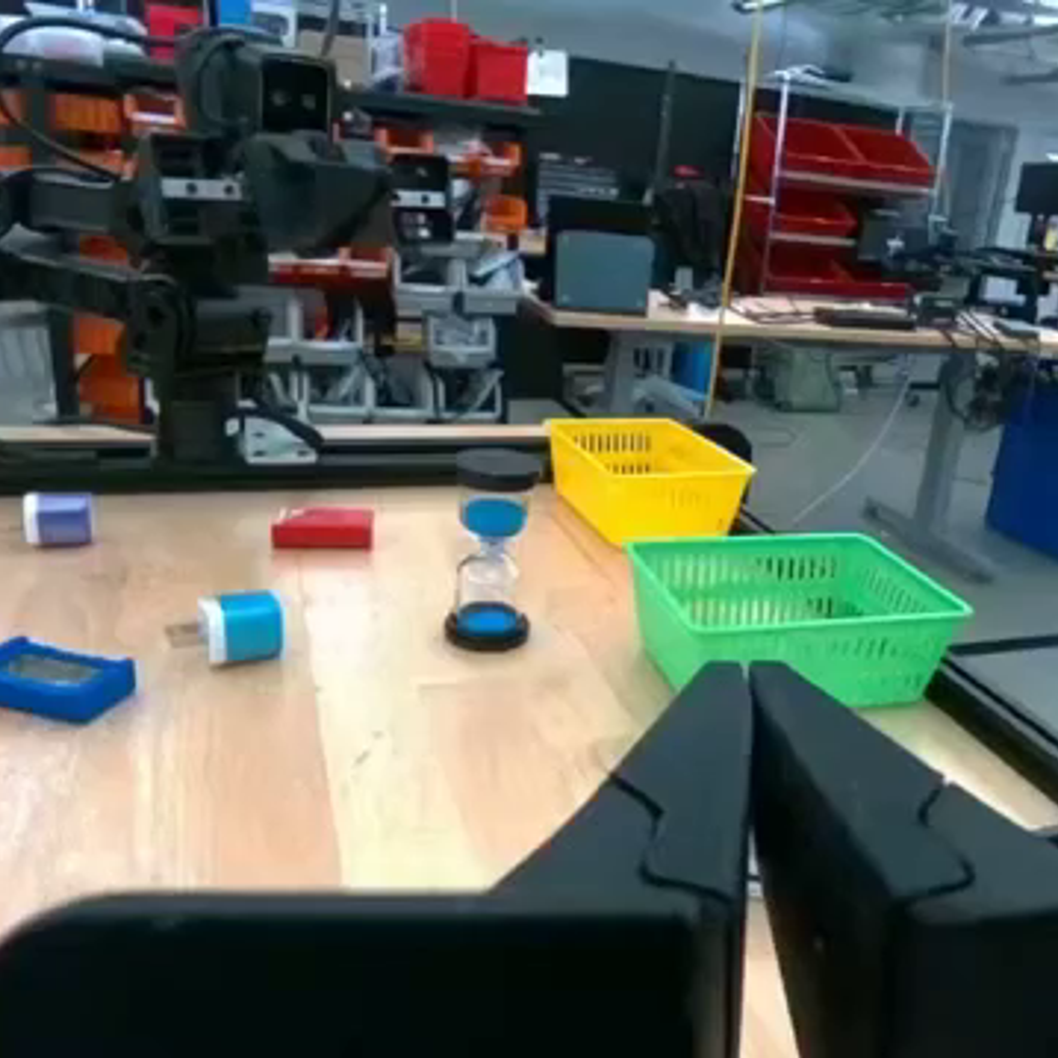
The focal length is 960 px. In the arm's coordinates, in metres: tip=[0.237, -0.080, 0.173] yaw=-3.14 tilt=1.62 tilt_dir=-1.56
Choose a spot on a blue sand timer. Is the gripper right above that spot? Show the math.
Blue sand timer: pixel (473, 632)
Spot straight below the gripper: below the image
Gap right in the image: about -0.091 m
Gap up in the image: about 0.368 m
Image right, in the arm's axes = (cos(yaw), sin(yaw)) = (cos(-3.14), sin(-3.14)) = (-1.000, -0.002)
Image up, in the arm's axes = (-sin(yaw), cos(yaw)) = (0.002, -1.000)
Move = gap right * image right + gap up * image up = -0.091 * (-1.000, -0.002) + 0.368 * (0.002, -1.000) = (0.092, -0.368) m
New position = tip + move = (0.237, -0.080) + (0.092, -0.368) = (0.329, -0.448) m
Distance to move = sqrt(0.092^2 + (-0.368)^2) = 0.379 m
Lined up (within 0.02 m)? 0.379 >= 0.02, so no
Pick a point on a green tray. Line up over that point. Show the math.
Green tray: pixel (741, 602)
Spot straight below the gripper: below the image
Gap right in the image: about 0.053 m
Gap up in the image: about 0.408 m
Image right, in the arm's axes = (cos(yaw), sin(yaw)) = (cos(-3.14), sin(-3.14)) = (-1.000, -0.002)
Image up, in the arm's axes = (-sin(yaw), cos(yaw)) = (0.002, -1.000)
Move = gap right * image right + gap up * image up = 0.053 * (-1.000, -0.002) + 0.408 * (0.002, -1.000) = (-0.052, -0.408) m
New position = tip + move = (0.237, -0.080) + (-0.052, -0.408) = (0.185, -0.488) m
Distance to move = sqrt((-0.052)^2 + (-0.408)^2) = 0.411 m
Lined up before moving (within 0.02 m)? 0.411 >= 0.02, so no
